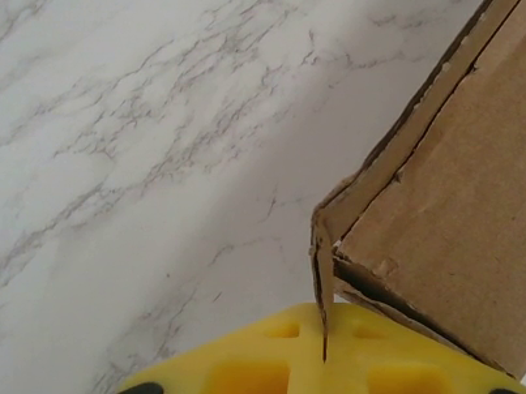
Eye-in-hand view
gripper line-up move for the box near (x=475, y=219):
Right 34 mm, up 7 mm.
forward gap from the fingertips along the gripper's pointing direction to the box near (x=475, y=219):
29 mm.
